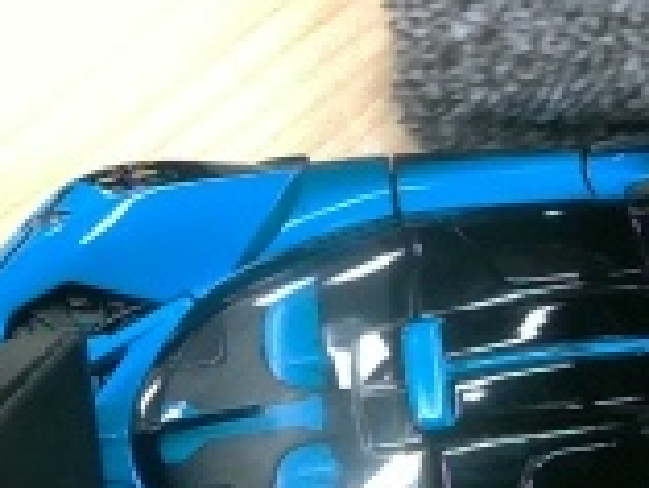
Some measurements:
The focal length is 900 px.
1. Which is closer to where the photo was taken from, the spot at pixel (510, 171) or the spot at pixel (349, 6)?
the spot at pixel (510, 171)
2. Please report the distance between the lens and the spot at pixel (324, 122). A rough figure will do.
around 145 millimeters
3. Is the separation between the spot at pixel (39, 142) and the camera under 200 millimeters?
yes
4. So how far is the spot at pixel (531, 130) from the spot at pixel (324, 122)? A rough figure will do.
around 35 millimeters
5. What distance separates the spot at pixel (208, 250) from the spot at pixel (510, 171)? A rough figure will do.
around 39 millimeters
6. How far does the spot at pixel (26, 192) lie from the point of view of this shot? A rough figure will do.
around 142 millimeters
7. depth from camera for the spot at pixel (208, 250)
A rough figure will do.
around 110 millimeters
